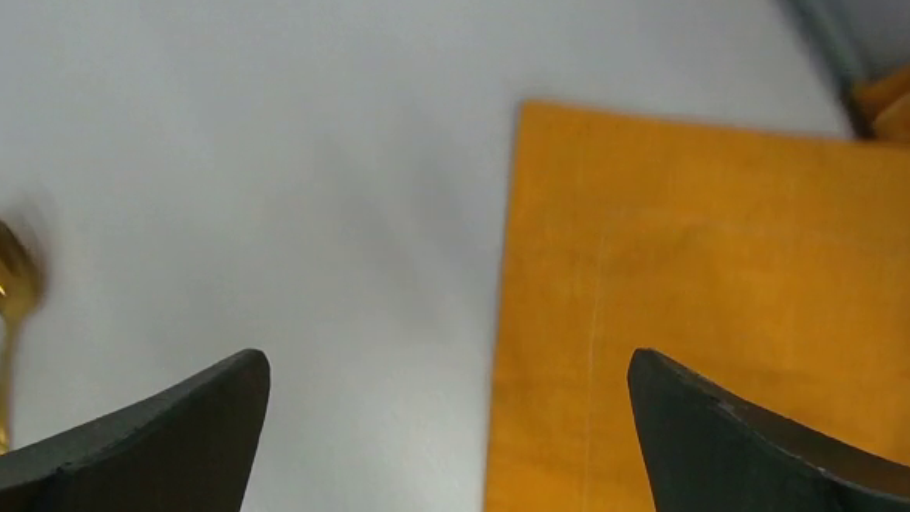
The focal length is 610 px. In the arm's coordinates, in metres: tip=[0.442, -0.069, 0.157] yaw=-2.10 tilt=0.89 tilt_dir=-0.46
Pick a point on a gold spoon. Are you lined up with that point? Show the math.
Gold spoon: at (8, 273)
Going straight down, the gripper lands at: (475, 322)
Offset right in the picture: about -0.217 m
Offset up in the picture: about 0.021 m
Picture right, in the arm's axes = (cos(yaw), sin(yaw)) = (cos(-2.10), sin(-2.10)) = (-0.505, -0.863)
Picture up, in the arm's axes = (-sin(yaw), cos(yaw)) = (0.863, -0.505)
Move = offset right * picture right + offset up * picture up = -0.217 * (-0.505, -0.863) + 0.021 * (0.863, -0.505) = (0.128, 0.177) m
New position = tip + move = (0.442, -0.069) + (0.128, 0.177) = (0.570, 0.108) m
Distance to move = sqrt(0.128^2 + 0.177^2) = 0.218 m
Lined up (within 0.02 m)? 0.218 >= 0.02, so no
